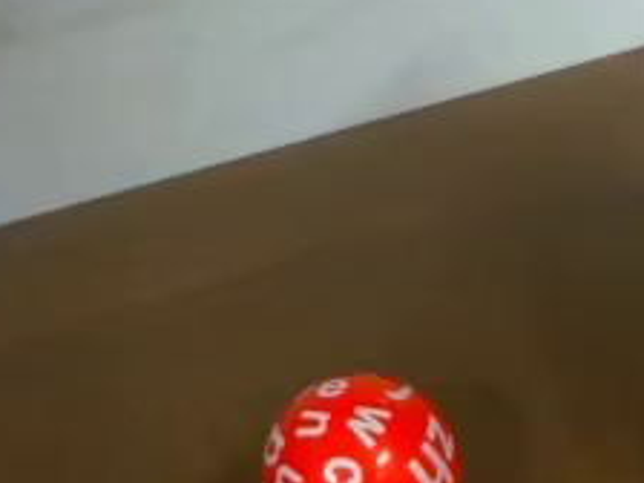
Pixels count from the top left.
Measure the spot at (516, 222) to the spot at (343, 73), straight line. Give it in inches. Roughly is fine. 8 in
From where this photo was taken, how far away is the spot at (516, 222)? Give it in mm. 478 mm
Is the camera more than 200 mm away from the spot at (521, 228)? Yes
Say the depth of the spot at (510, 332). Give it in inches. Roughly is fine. 16 in
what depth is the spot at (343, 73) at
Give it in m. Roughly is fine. 0.63 m
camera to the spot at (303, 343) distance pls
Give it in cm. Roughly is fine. 44 cm
